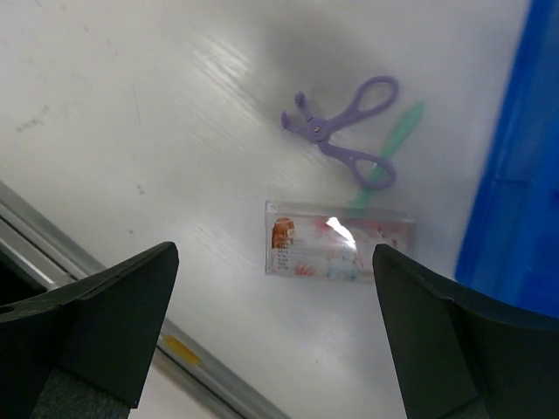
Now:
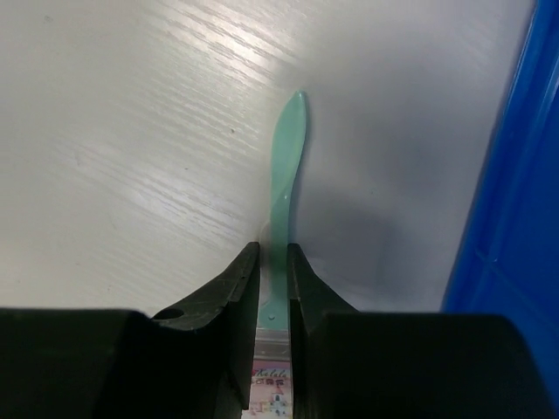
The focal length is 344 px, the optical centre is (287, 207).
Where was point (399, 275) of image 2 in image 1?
[429, 187]
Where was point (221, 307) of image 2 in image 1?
on the gripper
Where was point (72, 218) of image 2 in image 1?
[253, 128]
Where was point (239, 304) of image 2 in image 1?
on the gripper
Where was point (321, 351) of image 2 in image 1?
on the gripper
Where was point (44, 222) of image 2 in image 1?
[237, 127]
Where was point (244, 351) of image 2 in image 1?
on the gripper
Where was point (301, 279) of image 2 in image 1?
on the gripper
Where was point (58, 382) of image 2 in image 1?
on the gripper
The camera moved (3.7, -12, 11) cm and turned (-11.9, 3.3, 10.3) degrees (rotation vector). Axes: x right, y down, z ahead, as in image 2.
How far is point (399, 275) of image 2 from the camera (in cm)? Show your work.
Same point in image 1: (429, 187)
Lens distortion: small
With the camera's turn undone = (429, 187) rotated by (11.9, -3.3, -10.3) degrees = (399, 91)
Disparity in y = 91 - 275 = -184 px
Pixels from centre = 91 - 207 = -116 px
Depth = (focal length × move down - pixels from centre × move ahead) / disparity = (344 × (-12) - (-116) × 11) / (-184) = (-4128 - (-1276)) / (-184) = -2852 / (-184) = 15.5 cm
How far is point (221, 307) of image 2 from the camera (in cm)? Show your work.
Same point in image 1: it moves with the camera, so can't triangulate
Depth ≈ 7.8 cm
